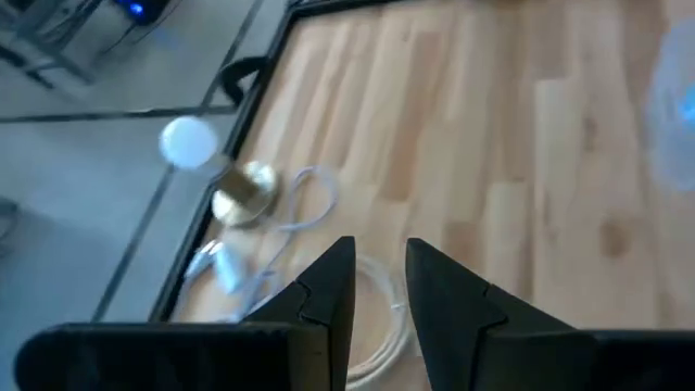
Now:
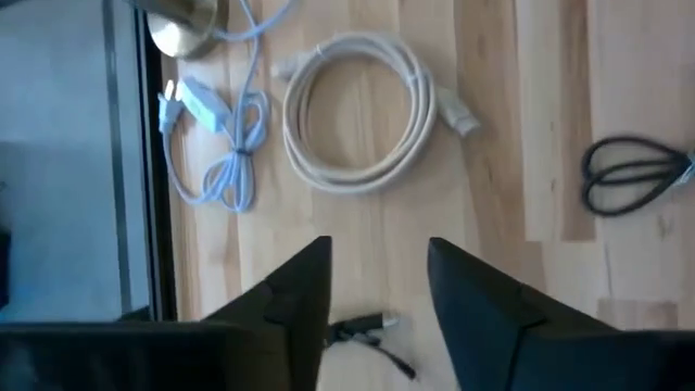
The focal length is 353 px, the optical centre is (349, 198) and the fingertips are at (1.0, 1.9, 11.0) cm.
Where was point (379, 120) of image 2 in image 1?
[364, 328]
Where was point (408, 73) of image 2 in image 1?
[393, 301]
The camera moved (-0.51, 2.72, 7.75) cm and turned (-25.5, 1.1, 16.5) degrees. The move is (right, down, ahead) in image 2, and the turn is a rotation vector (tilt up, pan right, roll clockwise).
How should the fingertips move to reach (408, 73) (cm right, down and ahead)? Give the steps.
Same point in image 1: (393, 301)
Lens distortion: small
With the camera's turn undone = (393, 301) rotated by (25.5, -1.1, -16.5) degrees = (390, 127)
Shift in y = 127 - 73 = 54 px
Pixels from centre = 127 - 198 = -71 px
Depth = (focal length * move down - pixels from centre * move ahead) / shift = (353 * 2.72 - (-71) * 7.75) / 54 = (960.16 - (-550.25)) / 54 = 1510.41 / 54 = 28.0 cm
Right of the camera = (x - centre x) * depth / focal length = (408 - 349) * 28.0 / 353 = 4.7 cm
Down from the camera = (y - centre y) * depth / focal length = (73 - 198) * 28.0 / 353 = -9.9 cm
From the fingertips = (right, down, depth) - fingertips = (4.7, -9.9, 28.0) - (1.0, 1.9, 11.0) = (3.7, -11.8, 17.0) cm
If I closed now, would that point be between the fingertips? no
